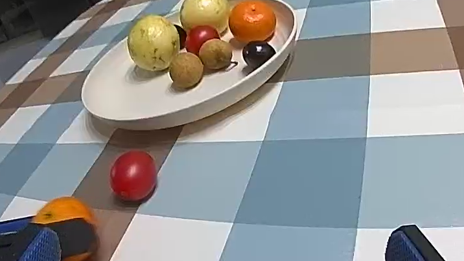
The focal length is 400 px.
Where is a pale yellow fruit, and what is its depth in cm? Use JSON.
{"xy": [151, 37], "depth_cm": 34.5}
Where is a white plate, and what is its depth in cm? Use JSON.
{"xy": [126, 95], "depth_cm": 36.0}
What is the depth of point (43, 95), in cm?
45.1
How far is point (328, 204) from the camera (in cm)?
19.7
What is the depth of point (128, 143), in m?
0.303
